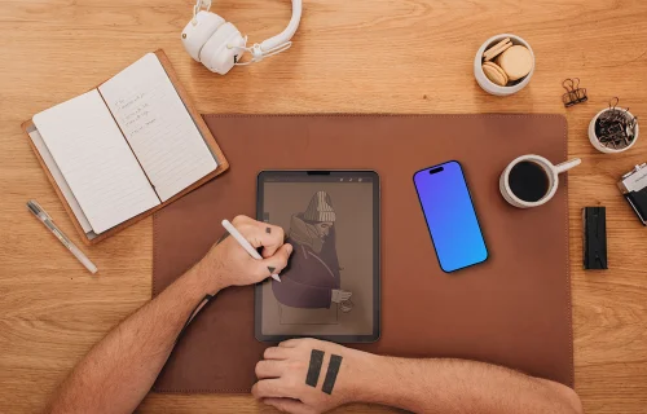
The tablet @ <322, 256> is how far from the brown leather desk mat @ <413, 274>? I get 13 cm.
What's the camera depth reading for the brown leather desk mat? Looks like 122 cm.
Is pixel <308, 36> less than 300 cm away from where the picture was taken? Yes.
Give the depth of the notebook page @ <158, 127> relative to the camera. Around 123 cm.
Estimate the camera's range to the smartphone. Depth: 122 cm.
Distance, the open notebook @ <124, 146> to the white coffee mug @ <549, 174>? About 61 cm, straight-line.
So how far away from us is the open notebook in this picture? Roughly 123 cm from the viewpoint.
